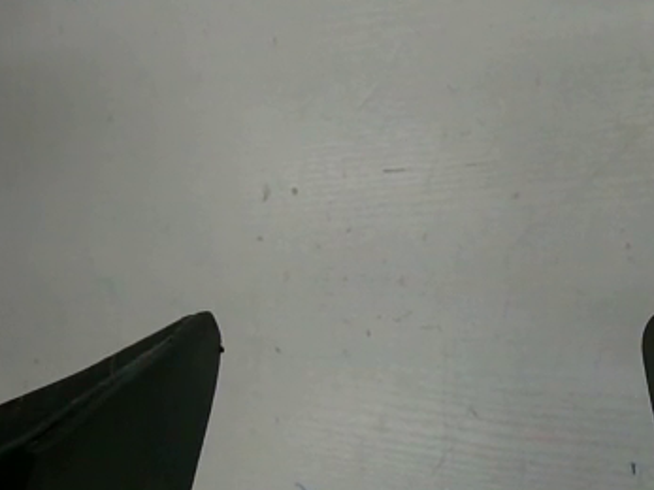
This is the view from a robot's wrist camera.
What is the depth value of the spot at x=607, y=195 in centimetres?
24.7 cm
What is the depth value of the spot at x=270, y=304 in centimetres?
32.7 cm
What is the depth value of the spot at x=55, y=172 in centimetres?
40.1 cm
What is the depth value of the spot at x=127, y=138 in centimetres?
37.3 cm
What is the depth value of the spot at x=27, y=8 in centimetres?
41.2 cm
